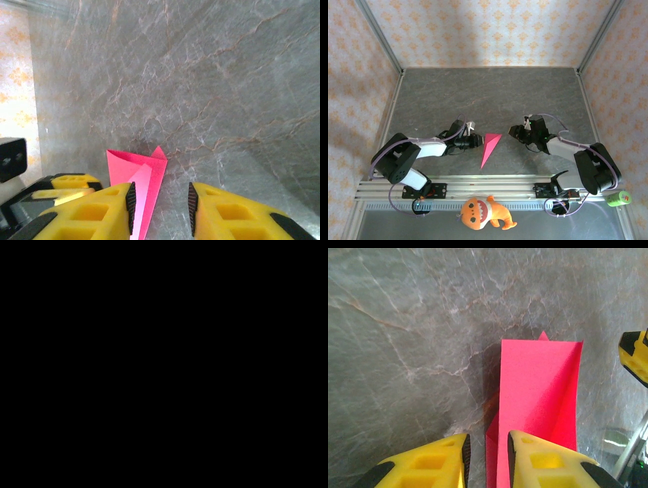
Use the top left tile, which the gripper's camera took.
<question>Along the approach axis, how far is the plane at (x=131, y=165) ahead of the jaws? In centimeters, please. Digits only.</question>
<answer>7.0</answer>
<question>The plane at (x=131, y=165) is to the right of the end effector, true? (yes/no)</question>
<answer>No</answer>
